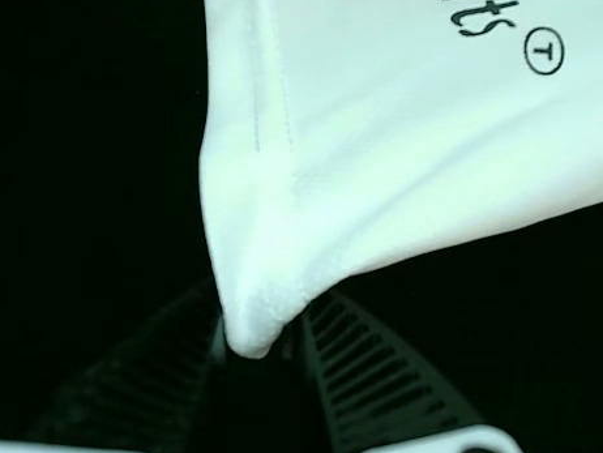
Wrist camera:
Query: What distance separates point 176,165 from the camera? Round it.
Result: 18cm
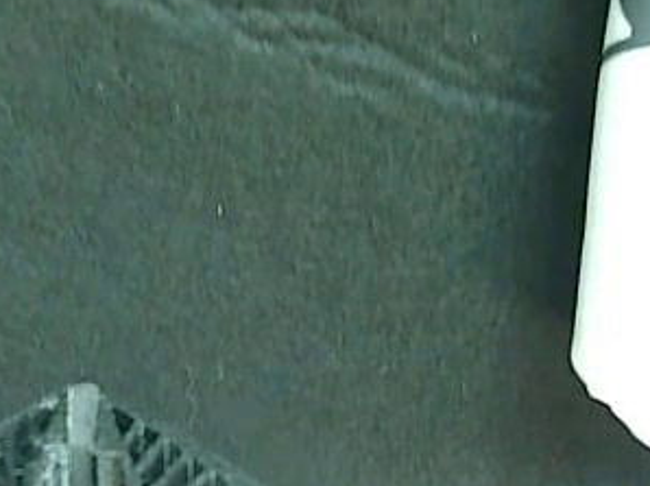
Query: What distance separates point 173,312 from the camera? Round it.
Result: 22cm
